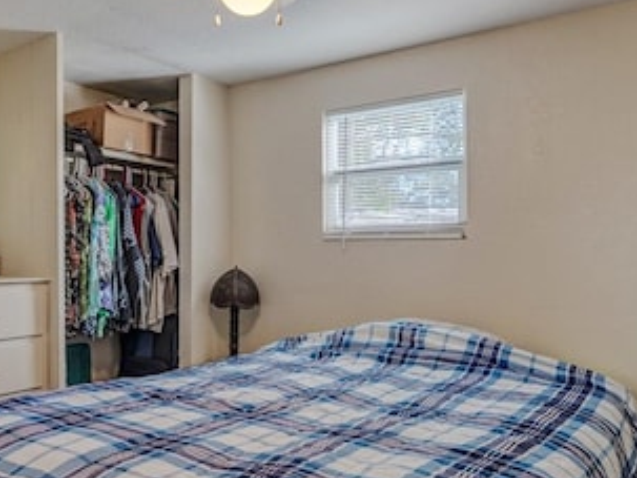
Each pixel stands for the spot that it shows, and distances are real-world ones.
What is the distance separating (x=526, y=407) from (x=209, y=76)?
8.64 feet

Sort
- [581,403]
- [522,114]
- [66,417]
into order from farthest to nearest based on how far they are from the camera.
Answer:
[522,114] → [581,403] → [66,417]

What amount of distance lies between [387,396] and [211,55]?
2088mm

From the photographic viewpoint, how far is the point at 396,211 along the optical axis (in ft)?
11.1

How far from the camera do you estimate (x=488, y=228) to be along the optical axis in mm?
3087

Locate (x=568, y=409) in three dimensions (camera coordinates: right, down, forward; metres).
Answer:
(0.83, 0.57, 2.16)

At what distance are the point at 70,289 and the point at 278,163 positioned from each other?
4.55 ft

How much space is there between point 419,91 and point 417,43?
0.24m

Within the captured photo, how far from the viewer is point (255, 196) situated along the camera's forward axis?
3.85 meters

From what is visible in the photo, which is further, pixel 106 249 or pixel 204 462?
pixel 106 249

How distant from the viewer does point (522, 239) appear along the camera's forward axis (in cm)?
300

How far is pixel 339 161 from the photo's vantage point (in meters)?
3.57

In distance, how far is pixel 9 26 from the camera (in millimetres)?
2933

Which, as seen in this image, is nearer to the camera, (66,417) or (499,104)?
(66,417)

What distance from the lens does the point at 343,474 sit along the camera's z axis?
1.42 metres

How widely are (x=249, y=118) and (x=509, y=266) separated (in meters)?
1.81

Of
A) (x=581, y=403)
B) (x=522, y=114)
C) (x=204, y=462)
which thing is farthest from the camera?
(x=522, y=114)

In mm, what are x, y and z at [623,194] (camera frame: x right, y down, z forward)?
(1269, -181, 2751)

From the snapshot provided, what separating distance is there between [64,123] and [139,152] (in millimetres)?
510

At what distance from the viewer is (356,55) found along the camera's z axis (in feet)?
11.3

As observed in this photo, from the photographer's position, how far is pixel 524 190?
2998 millimetres

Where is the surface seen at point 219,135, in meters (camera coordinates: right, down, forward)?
(-0.62, -0.63, 3.90)

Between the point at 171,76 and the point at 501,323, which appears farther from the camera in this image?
the point at 171,76
